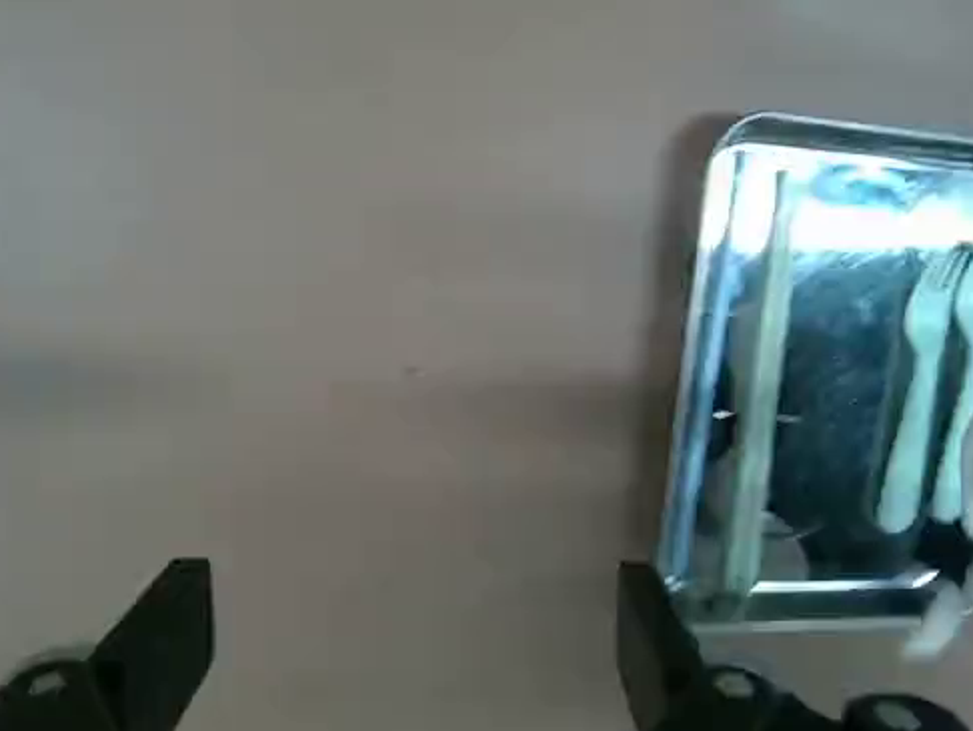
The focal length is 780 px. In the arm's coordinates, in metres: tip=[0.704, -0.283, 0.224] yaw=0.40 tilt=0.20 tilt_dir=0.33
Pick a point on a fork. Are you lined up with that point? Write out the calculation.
Fork: pixel (925, 325)
Where the gripper would land: (359, 370)
Offset right in the image ≈ 0.307 m
Offset up in the image ≈ 0.012 m
Image right, in the arm's axes = (cos(yaw), sin(yaw)) = (cos(0.40), sin(0.40)) = (0.921, 0.389)
Image up, in the arm's axes = (-sin(yaw), cos(yaw)) = (-0.389, 0.921)
Move = offset right × image right + offset up × image up = 0.307 × (0.921, 0.389) + 0.012 × (-0.389, 0.921) = (0.278, 0.130) m
Target = tip + move = (0.704, -0.283) + (0.278, 0.130) = (0.982, -0.153) m
Length of the move = √(0.278² + 0.130²) = 0.307 m
Lined up (within 0.02 m)? 0.307 ≥ 0.02, so no
